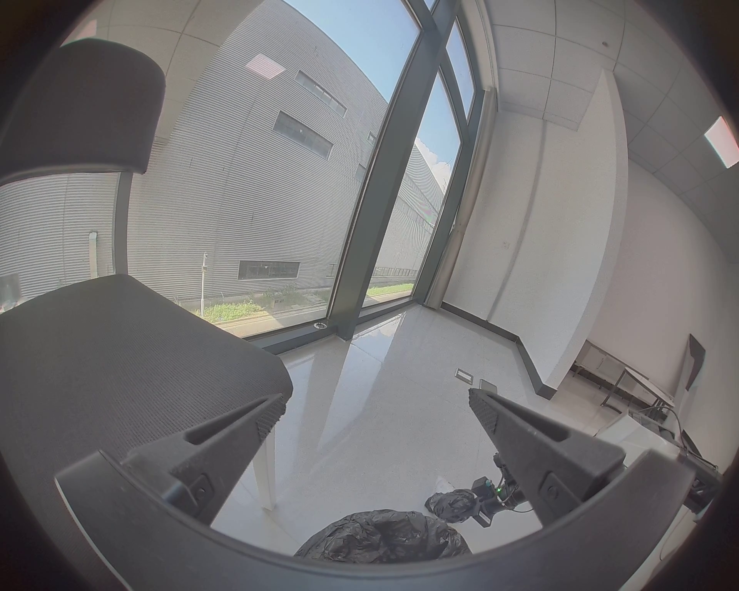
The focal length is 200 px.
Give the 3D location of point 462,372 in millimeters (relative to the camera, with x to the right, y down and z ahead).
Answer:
(570, 469, 1113)

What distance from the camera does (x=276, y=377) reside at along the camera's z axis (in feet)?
0.533

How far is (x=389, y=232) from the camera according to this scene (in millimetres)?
1324

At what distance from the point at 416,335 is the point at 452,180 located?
5.887ft

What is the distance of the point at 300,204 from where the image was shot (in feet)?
2.273

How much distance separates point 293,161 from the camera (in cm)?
58.6

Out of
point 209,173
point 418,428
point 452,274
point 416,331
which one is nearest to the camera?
point 209,173

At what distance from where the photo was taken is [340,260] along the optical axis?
1036mm

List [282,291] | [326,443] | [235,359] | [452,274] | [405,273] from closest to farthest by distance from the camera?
[235,359], [326,443], [282,291], [405,273], [452,274]

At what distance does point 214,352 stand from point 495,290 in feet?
8.561

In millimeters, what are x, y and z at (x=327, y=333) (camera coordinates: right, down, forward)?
(-227, 197, 1039)

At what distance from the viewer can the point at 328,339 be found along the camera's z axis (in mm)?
1041

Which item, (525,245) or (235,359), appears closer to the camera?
(235,359)

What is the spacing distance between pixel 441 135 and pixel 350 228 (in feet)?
4.398

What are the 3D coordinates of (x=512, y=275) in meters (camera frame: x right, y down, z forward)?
(1.689, -0.252, 2.041)

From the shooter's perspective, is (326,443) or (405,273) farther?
(405,273)

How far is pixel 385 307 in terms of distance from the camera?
165.5cm

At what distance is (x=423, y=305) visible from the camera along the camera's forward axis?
2.330 m

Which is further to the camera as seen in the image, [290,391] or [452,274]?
[452,274]

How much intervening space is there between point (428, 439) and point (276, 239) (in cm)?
91.5

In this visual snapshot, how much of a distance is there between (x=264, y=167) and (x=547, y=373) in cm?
192.3

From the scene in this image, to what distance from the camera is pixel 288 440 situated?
1.533ft

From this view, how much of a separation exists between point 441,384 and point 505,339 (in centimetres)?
167.6
